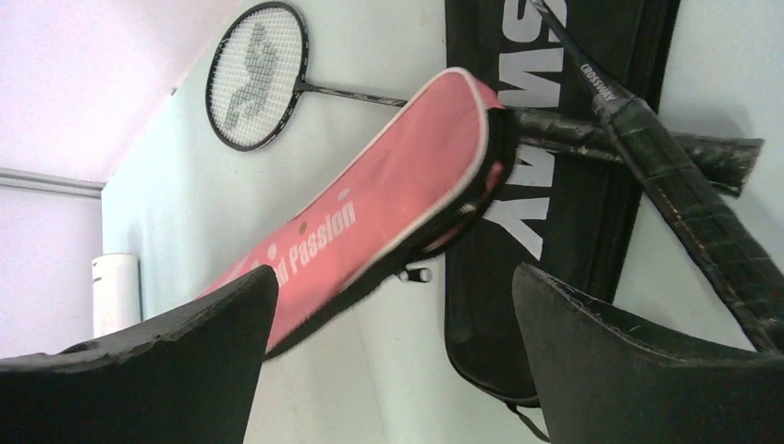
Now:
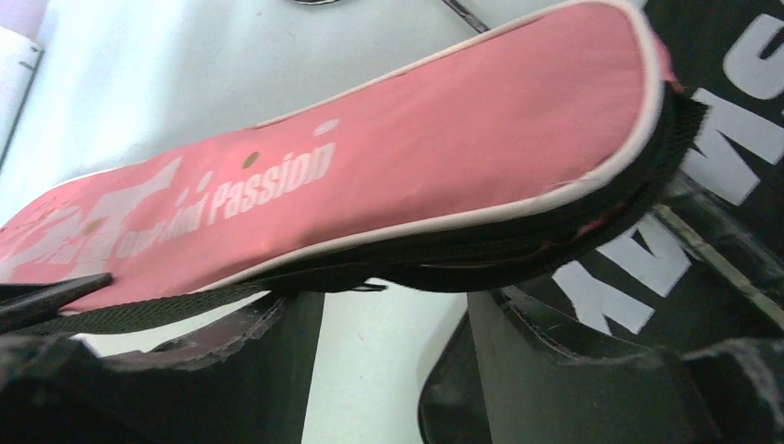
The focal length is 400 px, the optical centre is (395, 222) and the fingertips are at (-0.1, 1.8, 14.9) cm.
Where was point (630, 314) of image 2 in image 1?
[537, 208]
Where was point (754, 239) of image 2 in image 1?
[563, 119]
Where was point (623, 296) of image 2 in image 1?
[527, 200]
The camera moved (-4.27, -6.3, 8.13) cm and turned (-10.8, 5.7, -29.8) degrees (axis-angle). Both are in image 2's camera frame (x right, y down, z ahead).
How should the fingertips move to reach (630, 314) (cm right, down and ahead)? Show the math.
In image 1: (537, 208)
Lens distortion: small
Corrected for the turn = (537, 208) rotated by (10.8, -5.7, 29.8) degrees = (504, 198)
Shift in x = 504 - 630 = -126 px
Pixels from centre = 504 - 395 = 109 px
Depth = (focal length * move right - pixels from centre * move ahead) / shift = (400 * (-4.27) - 109 * 8.13) / (-126) = (-1708 - 886.17) / (-126) = -2594.17 / (-126) = 20.6 cm
Right of the camera: about 12.3 cm
Down from the camera: about 4.8 cm
Offset = (right, down, depth) - fingertips = (12.3, 4.8, 20.6) - (-0.1, 1.8, 14.9) = (12.4, 3.0, 5.7) cm
Between the fingers? no
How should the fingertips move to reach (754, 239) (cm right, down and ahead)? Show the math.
In image 1: (563, 119)
Lens distortion: small
Corrected for the turn = (563, 119) rotated by (10.8, -5.7, 29.8) degrees = (574, 134)
Shift in x = 574 - 754 = -180 px
Pixels from centre = 574 - 395 = 179 px
Depth = (focal length * move right - pixels from centre * move ahead) / shift = (400 * (-4.27) - 179 * 8.13) / (-180) = (-1708 - 1455.27) / (-180) = -3163.27 / (-180) = 17.6 cm
Right of the camera: about 16.1 cm
Down from the camera: about 0.7 cm
Offset = (right, down, depth) - fingertips = (16.1, 0.7, 17.6) - (-0.1, 1.8, 14.9) = (16.2, -1.1, 2.7) cm
Between the fingers? no
